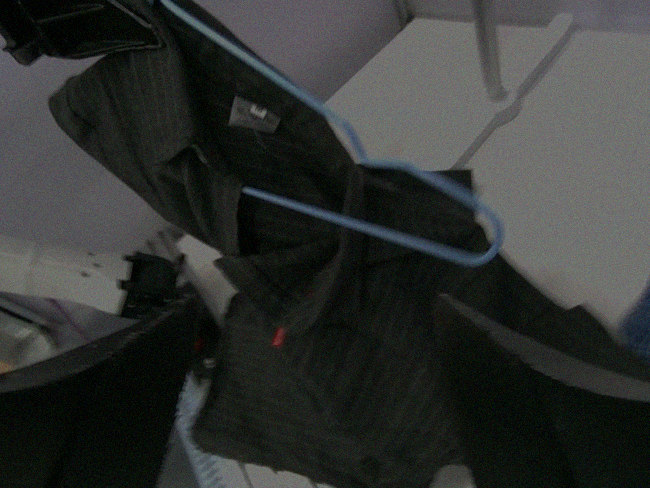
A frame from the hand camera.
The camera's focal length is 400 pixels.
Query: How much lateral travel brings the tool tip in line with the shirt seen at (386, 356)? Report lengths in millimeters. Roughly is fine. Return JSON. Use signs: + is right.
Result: {"right_mm": 56}
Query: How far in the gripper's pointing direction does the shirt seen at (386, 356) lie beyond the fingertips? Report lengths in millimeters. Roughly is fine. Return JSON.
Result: {"estimate_mm": 65}
